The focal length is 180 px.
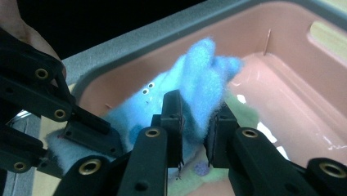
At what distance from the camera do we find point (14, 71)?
8.1 cm

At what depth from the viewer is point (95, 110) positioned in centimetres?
20.8

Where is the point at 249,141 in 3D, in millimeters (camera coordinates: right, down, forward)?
(28, 16, 66)

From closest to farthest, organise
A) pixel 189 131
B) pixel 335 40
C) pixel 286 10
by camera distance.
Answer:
pixel 189 131
pixel 335 40
pixel 286 10

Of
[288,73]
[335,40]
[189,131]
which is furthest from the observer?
[288,73]

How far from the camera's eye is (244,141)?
0.066 metres

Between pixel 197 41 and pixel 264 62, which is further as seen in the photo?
pixel 264 62

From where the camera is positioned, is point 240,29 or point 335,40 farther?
point 240,29

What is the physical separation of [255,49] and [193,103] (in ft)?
0.695

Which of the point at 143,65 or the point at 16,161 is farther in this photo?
the point at 143,65

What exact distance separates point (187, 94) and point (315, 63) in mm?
187

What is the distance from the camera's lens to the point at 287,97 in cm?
21.6

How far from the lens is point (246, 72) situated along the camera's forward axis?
0.248m

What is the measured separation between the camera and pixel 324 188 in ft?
0.162

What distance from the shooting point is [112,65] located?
20.1 centimetres

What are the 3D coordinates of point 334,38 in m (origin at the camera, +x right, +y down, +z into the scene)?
(0.155, -0.057, 0.171)

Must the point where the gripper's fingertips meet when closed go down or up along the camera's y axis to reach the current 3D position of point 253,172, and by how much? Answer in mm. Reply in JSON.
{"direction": "down", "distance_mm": 16}

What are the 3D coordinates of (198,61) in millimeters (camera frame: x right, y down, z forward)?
(13, -19, 91)

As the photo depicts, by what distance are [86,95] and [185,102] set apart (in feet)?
0.485

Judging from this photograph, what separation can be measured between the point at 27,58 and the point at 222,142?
0.095 meters

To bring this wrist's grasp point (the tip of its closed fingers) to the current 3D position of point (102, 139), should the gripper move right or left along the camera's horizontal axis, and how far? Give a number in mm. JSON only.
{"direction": "left", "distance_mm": 52}

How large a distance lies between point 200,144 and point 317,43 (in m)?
0.190

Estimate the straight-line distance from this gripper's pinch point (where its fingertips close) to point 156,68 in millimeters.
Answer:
121

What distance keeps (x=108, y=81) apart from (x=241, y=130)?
0.177m

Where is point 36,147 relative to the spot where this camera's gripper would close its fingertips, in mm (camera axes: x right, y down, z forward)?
(-98, 26, 3)

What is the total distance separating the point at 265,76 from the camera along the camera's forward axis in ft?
0.778

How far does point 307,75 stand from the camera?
21.3 centimetres
